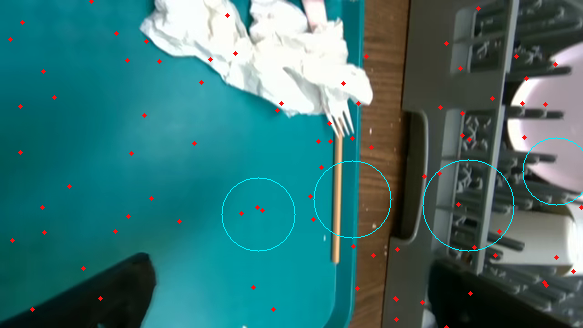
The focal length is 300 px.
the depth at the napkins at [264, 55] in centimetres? 21.4
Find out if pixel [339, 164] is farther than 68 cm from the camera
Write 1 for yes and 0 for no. 0
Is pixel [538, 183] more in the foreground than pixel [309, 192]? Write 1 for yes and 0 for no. 0
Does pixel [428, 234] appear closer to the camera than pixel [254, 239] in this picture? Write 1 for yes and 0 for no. 0
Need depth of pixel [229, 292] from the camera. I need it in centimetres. 26.0
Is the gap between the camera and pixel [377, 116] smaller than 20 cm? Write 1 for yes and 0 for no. 0
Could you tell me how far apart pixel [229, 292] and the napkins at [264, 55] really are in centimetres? 20.0
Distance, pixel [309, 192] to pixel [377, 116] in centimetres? 11.7
